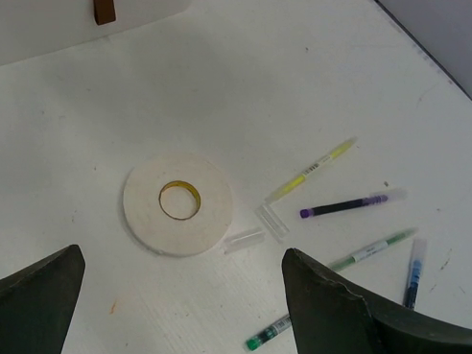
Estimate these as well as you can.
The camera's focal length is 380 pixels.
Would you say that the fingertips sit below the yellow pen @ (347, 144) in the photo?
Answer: Yes.
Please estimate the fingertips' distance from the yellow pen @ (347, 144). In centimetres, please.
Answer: Around 37.5 cm.
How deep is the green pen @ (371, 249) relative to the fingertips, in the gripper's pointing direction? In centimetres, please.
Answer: Around 14.9 cm.
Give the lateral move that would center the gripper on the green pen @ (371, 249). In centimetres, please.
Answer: 19.6 cm right.
